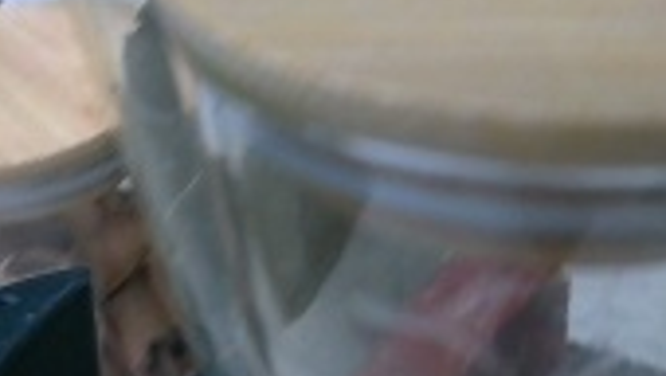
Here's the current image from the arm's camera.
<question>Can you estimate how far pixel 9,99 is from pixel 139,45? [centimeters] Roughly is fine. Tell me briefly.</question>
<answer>Estimated: 7 cm.</answer>
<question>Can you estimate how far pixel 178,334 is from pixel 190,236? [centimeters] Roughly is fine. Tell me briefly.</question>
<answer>Estimated: 8 cm.</answer>
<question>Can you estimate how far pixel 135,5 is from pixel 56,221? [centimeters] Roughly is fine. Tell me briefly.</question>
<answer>Estimated: 8 cm.</answer>
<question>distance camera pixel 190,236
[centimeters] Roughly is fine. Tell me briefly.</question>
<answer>14 cm.</answer>
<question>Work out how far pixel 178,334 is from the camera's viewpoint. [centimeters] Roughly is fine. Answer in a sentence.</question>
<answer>That's 21 cm.</answer>
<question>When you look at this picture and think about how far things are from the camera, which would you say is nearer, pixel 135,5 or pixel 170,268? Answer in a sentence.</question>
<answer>Pixel 135,5 is the nearer one.</answer>
